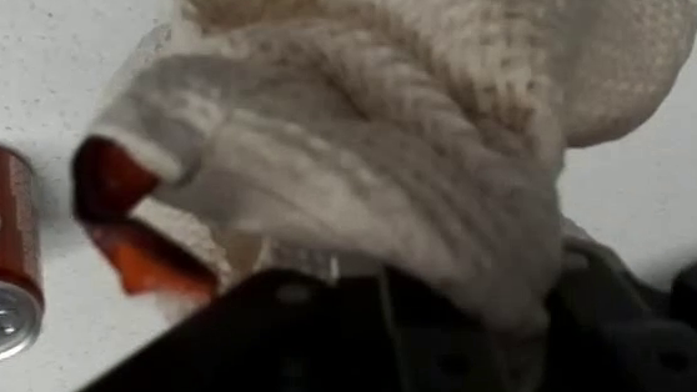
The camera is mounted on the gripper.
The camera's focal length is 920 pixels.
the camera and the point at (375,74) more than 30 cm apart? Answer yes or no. No
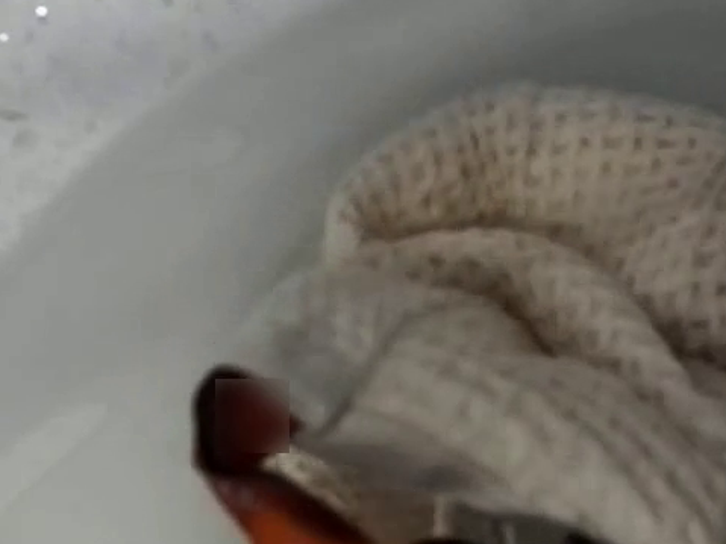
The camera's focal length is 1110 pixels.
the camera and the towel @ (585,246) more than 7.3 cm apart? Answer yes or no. Yes
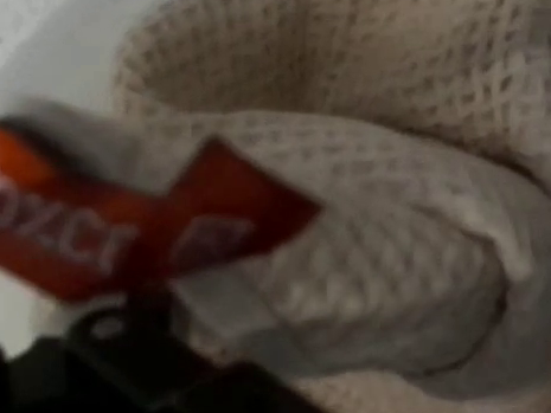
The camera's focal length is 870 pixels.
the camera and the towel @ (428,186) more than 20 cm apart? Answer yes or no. No
